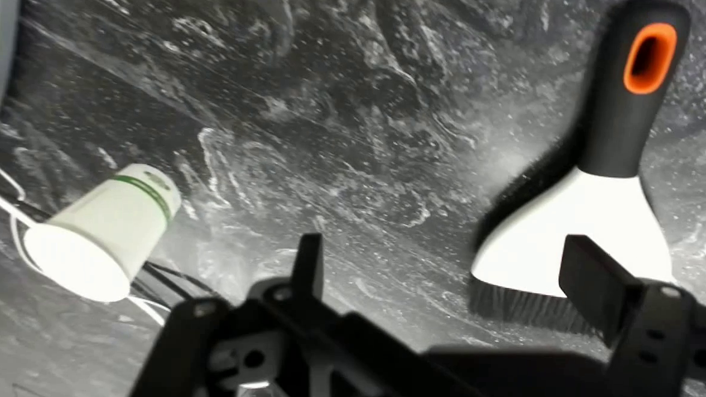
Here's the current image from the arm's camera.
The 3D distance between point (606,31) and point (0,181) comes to 621 mm.
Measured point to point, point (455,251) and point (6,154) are 488 mm apart.
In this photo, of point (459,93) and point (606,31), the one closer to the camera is point (606,31).
